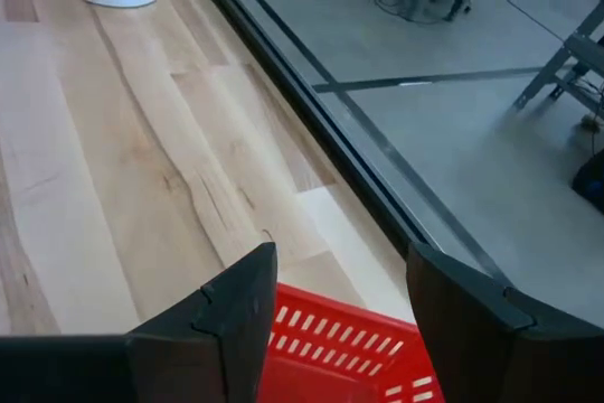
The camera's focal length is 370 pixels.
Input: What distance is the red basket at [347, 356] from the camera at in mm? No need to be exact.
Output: 198mm
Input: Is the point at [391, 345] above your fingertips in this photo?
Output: no
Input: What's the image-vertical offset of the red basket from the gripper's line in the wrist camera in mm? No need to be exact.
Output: down by 94mm
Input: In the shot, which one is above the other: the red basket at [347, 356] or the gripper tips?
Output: the gripper tips
